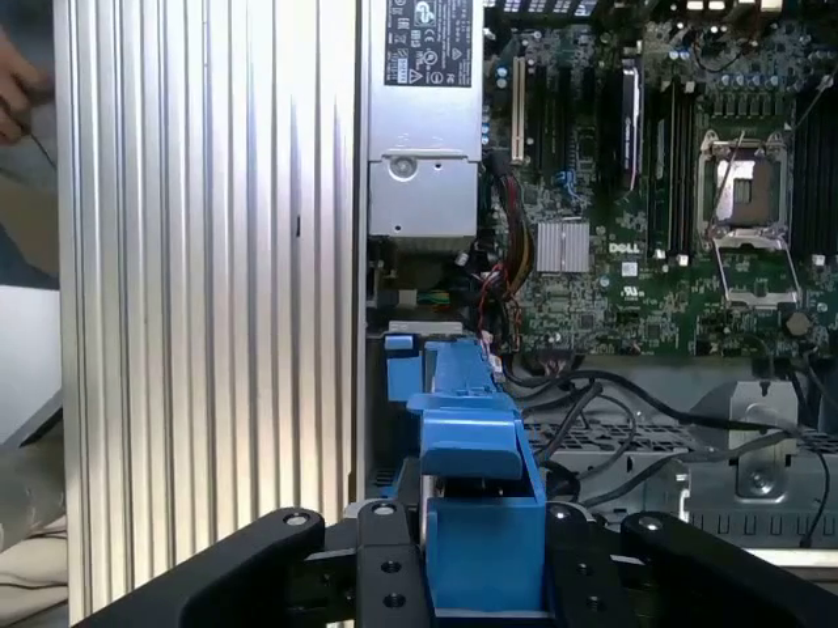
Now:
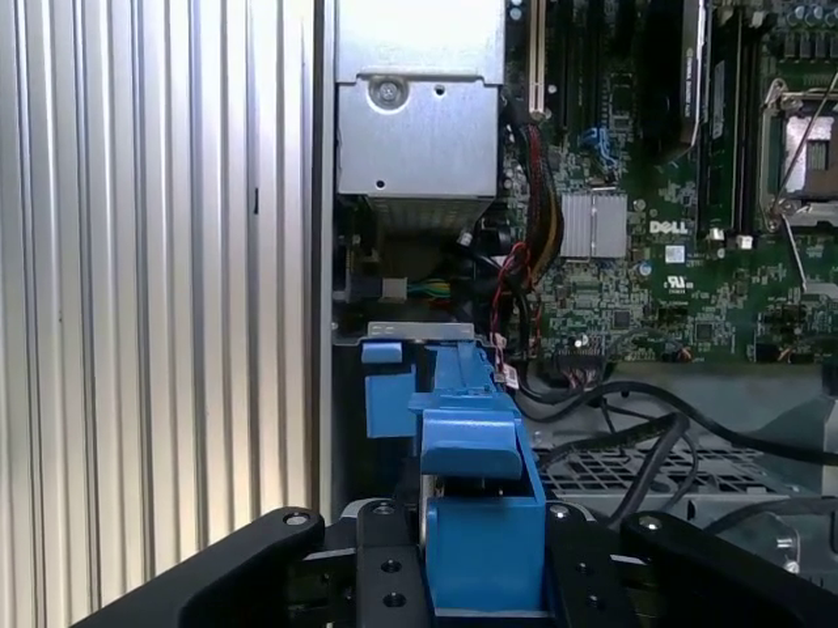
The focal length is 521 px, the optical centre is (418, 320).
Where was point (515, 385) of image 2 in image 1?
[499, 370]
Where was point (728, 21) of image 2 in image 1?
[667, 89]
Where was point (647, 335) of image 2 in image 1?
[607, 333]
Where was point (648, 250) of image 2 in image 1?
[608, 266]
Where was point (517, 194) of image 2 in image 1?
[504, 222]
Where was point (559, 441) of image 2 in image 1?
[536, 415]
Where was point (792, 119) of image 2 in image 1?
[722, 163]
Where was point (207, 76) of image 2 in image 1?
[261, 129]
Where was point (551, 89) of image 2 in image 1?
[529, 141]
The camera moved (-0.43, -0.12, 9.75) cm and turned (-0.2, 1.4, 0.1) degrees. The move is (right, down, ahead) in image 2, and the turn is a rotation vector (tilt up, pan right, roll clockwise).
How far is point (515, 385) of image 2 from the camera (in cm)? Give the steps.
Same point in image 1: (499, 370)
Lens distortion: small
Without the rotation = (499, 370) rotated by (0.2, -1.4, -0.1) degrees = (486, 368)
Disparity in x = 486 − 515 = -29 px
Pixels from centre = 486 − 418 = 68 px
Depth = (focal length × move right − pixels from centre × move ahead) ÷ disparity = (521 × (-0.43) − 68 × 9.75) ÷ (-29) = (-224.03 − 663) ÷ (-29) = -887.03 ÷ (-29) = 30.6 cm
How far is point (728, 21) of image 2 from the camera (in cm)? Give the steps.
Same point in image 1: (667, 89)
Lens distortion: small
Without the rotation = (667, 89) rotated by (0.2, -1.4, -0.1) degrees = (652, 89)
Disparity in x = 652 − 728 = -76 px
Pixels from centre = 652 − 418 = 234 px
Depth = (focal length × move right − pixels from centre × move ahead) ÷ disparity = (521 × (-0.43) − 234 × 9.75) ÷ (-76) = (-224.03 − 2281.5) ÷ (-76) = -2505.53 ÷ (-76) = 33.0 cm
